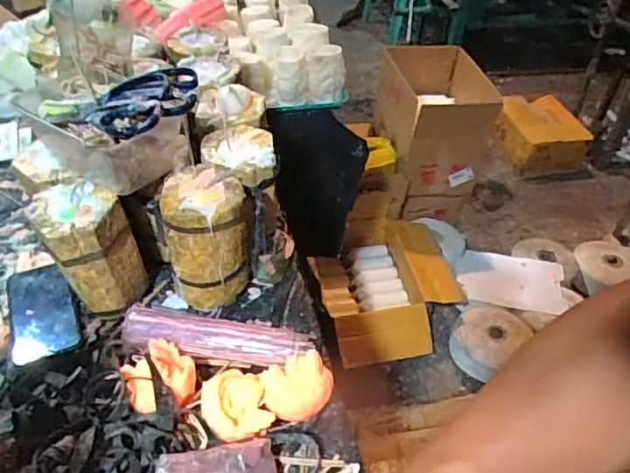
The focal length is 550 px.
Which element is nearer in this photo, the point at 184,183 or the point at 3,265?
the point at 184,183

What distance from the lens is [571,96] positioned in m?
2.523

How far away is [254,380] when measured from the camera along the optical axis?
57.4cm

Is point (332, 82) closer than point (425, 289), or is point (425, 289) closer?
point (332, 82)

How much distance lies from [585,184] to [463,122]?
0.895 m

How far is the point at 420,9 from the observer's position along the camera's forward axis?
2.467 m

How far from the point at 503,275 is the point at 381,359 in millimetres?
489

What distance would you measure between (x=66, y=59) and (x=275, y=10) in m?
0.638

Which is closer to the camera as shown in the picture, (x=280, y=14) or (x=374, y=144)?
(x=280, y=14)

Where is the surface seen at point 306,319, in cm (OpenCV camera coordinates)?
(-1.0, 10.1, 68.0)

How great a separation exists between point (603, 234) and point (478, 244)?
0.469 metres

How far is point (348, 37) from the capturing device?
2754mm

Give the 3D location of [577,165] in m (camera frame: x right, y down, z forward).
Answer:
(1.016, -0.273, 2.147)

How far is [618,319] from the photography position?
0.345 metres

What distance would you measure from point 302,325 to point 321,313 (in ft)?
2.166

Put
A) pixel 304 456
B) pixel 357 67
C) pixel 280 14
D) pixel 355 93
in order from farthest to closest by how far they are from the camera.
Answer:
pixel 357 67 > pixel 355 93 > pixel 280 14 > pixel 304 456

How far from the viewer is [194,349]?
60.8 centimetres

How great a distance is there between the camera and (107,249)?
591 mm

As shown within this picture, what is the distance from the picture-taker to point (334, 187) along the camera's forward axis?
3.916 ft

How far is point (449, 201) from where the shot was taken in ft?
5.765

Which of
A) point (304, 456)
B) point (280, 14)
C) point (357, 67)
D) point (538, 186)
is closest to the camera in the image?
point (304, 456)

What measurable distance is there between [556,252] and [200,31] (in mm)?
1291

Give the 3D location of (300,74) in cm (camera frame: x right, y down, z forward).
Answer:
(-2.6, -29.6, 101.4)
